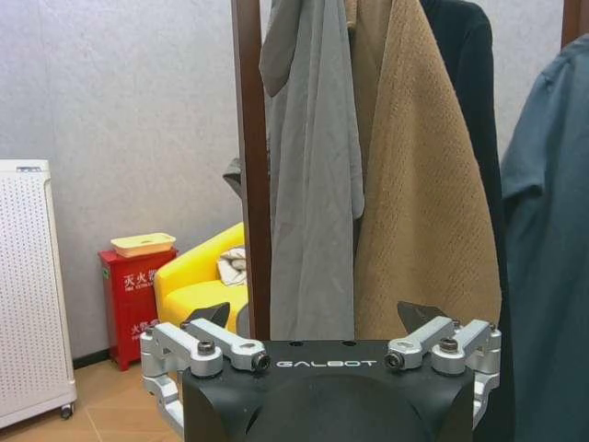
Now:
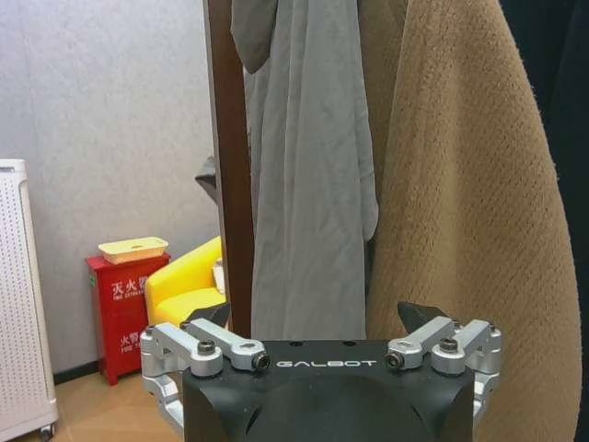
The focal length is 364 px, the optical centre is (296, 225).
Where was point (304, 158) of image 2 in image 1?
[314, 163]
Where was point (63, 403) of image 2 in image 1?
[79, 386]
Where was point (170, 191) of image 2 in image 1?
[177, 189]
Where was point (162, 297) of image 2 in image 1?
[170, 289]
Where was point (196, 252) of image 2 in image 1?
[202, 247]
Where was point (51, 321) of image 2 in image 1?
[67, 311]
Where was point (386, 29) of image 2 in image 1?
[369, 73]
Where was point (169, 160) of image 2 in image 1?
[176, 161]
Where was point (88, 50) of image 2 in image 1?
[102, 57]
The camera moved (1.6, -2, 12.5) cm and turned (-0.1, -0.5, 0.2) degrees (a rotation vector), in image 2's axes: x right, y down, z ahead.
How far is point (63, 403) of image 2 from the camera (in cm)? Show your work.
Match in image 1: (79, 386)
Lens distortion: small
Corrected for the turn = (79, 386) rotated by (0.1, 0.5, -0.2) degrees = (84, 385)
Shift in x = 84 - 63 = 21 px
Pixels from centre = 84 - 296 = -212 px
Depth = (focal length · move right - pixels from centre · move ahead) / shift = (364 · 1.6 - (-212) · 12.5) / 21 = (582.4 - (-2650)) / 21 = 3232.4 / 21 = 153.9 cm
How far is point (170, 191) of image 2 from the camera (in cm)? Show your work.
Match in image 1: (177, 189)
Lens distortion: small
Corrected for the turn = (177, 189) rotated by (0.1, 0.5, -0.2) degrees = (180, 189)
Shift in x = 180 - 170 = 10 px
Pixels from centre = 180 - 296 = -116 px
Depth = (focal length · move right - pixels from centre · move ahead) / shift = (364 · 1.6 - (-116) · 12.5) / 10 = (582.4 - (-1450)) / 10 = 2032.4 / 10 = 203.2 cm
